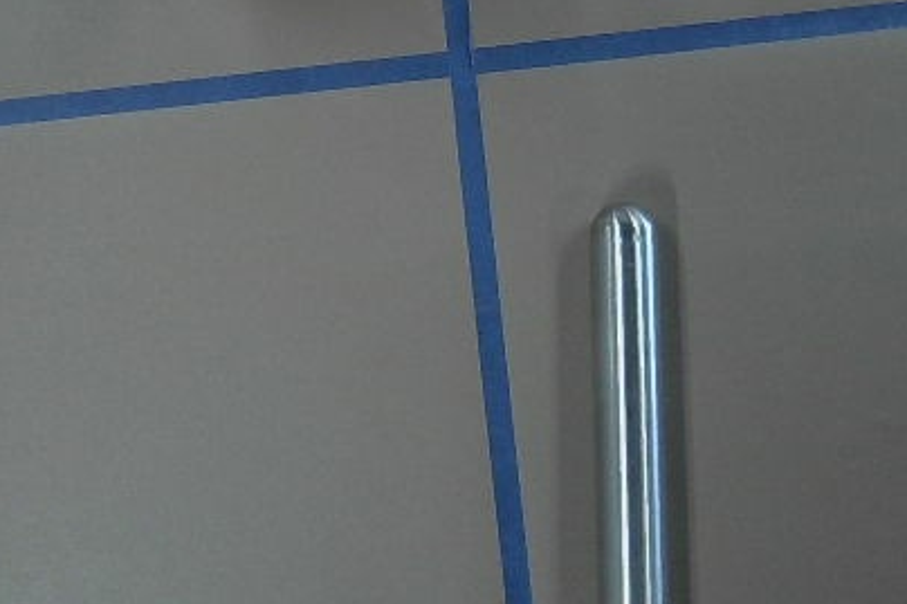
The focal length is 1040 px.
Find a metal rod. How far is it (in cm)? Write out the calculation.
Position in the image: (627, 252)
Endpoints: (600, 458), (663, 457)
Size in the image = sqrt((663 - 600)^2 + (458 - 457)^2) = 63 px
Physical size ≈ 2.2 cm
Distance = focal length * physical size / size in the image = 1040 * 2.2 / 63 = 36.3 cm
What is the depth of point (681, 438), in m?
0.390
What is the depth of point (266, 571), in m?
0.397
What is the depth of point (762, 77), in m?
0.391
